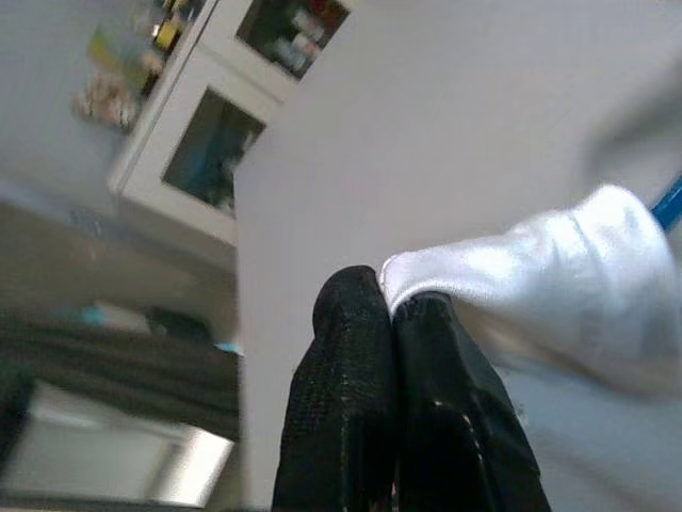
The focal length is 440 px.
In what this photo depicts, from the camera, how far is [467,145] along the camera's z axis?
1.247 ft

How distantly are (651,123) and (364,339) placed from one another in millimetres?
279

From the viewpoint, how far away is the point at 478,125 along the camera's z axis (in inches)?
14.89

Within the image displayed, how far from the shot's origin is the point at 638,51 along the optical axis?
0.933ft

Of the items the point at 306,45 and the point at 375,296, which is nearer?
the point at 375,296

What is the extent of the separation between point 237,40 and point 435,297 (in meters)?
1.077

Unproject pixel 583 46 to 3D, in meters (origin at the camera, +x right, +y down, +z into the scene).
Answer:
(0.181, -0.158, 0.323)

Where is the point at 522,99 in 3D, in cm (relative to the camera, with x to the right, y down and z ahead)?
(14.6, -12.7, 35.0)

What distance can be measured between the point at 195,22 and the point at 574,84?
0.894 meters

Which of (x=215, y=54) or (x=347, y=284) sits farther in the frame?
(x=215, y=54)

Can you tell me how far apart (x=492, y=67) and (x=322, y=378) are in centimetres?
41.1

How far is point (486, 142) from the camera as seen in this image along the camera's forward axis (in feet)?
1.187

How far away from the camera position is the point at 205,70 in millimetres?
969

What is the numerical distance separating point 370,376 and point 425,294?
0.073ft

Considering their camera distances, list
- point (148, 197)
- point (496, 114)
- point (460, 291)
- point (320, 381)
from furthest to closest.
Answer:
point (148, 197)
point (496, 114)
point (460, 291)
point (320, 381)

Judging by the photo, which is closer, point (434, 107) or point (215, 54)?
point (434, 107)

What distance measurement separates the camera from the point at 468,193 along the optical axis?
35.4 centimetres

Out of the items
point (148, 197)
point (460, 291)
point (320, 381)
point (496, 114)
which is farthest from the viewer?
point (148, 197)

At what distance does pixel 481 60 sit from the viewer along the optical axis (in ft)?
1.365

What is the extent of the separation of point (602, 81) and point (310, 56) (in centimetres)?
98.7

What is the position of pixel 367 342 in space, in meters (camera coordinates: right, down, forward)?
(0.004, 0.013, 0.066)

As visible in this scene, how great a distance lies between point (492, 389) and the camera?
6.3cm

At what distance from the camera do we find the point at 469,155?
37.2 centimetres
